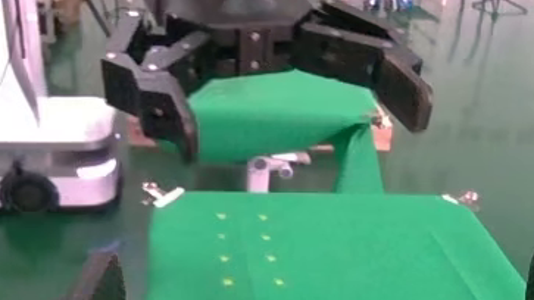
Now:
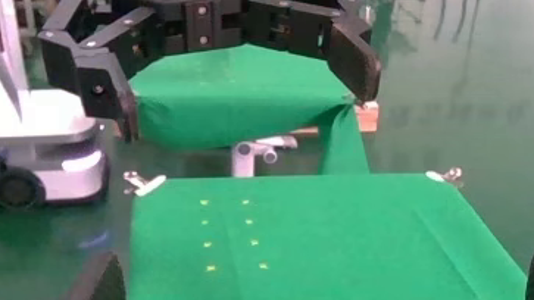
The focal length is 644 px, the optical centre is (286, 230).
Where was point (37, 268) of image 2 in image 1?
[48, 273]
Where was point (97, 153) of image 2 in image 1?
[112, 162]
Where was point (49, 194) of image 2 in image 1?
[62, 200]
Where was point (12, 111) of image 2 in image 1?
[30, 116]
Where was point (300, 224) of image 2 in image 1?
[316, 241]
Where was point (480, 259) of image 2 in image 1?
[494, 284]
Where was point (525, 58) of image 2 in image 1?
out of view
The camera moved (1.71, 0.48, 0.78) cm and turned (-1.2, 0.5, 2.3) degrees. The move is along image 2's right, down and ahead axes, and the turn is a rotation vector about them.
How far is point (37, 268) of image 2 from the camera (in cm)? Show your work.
Match in image 1: (48, 273)
Lens distortion: small
With the camera's turn undone = (48, 273) rotated by (1.2, -0.5, -2.3) degrees = (44, 269)
Disparity in x = 44 - 37 = 7 px, too small to triangulate
Estimated depth: about 176.2 cm
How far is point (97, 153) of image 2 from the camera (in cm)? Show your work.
Match in image 1: (112, 162)
Lens distortion: small
With the camera's turn undone = (112, 162) rotated by (1.2, -0.5, -2.3) degrees = (103, 155)
Disparity in x = 103 - 97 = 6 px, too small to triangulate
Estimated depth: about 203.2 cm
